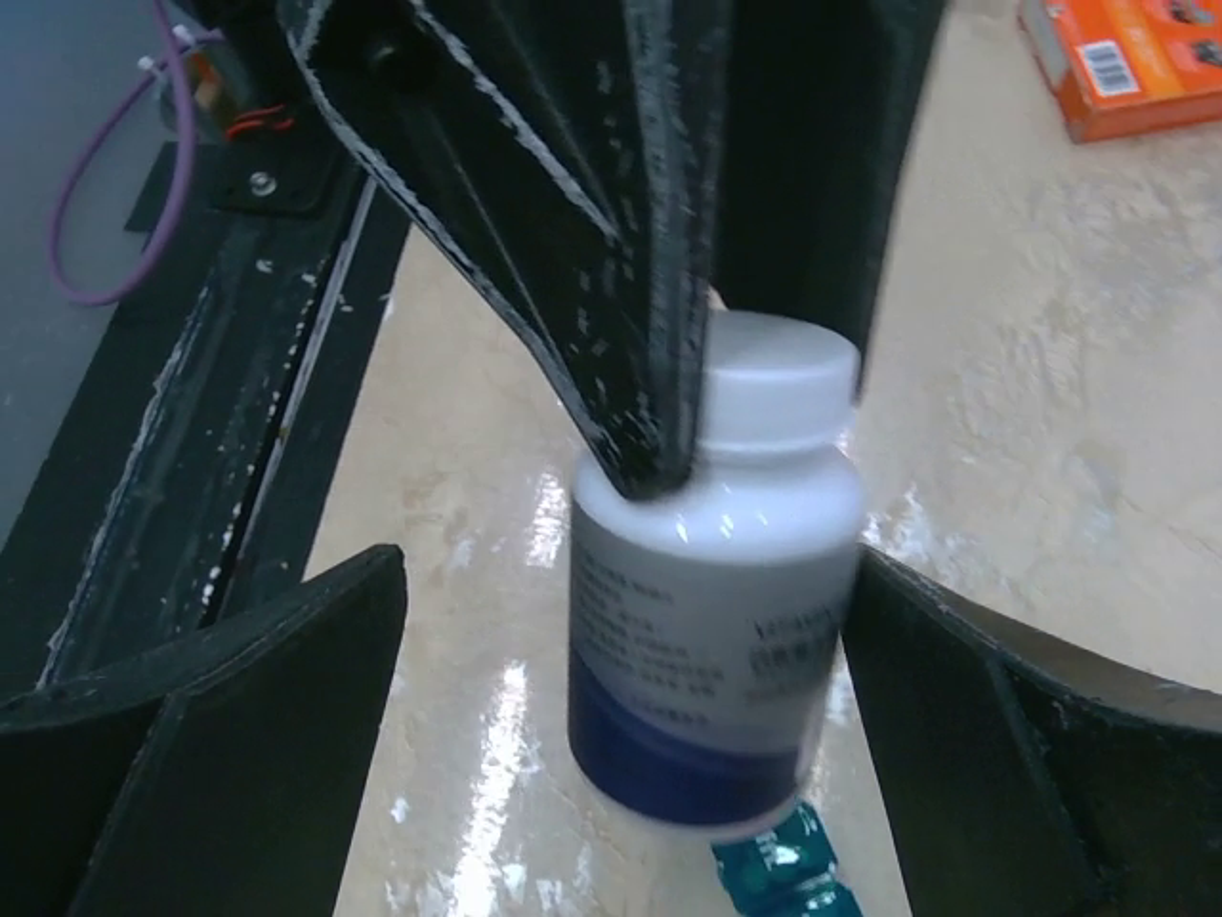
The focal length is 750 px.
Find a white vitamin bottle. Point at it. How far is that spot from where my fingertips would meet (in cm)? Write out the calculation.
Where the fingertips would meet: pixel (619, 560), depth: about 14.9 cm
White vitamin bottle: pixel (711, 591), depth: about 11.0 cm
Forward = object depth - fingertip depth = 11.0 - 14.9 = -3.9 cm
Right of the fingertips: about 1.4 cm
Down from the fingertips: about 0.0 cm
Total distance = sqrt(forward^2 + right^2 + down^2) = sqrt((-3.9)^2 + 1.4^2 + 0.0^2) = 4.1 cm
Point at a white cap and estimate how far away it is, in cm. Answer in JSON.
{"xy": [778, 373], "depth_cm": 10.4}
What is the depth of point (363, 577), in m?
0.129
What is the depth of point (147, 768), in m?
0.071
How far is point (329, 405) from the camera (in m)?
0.379
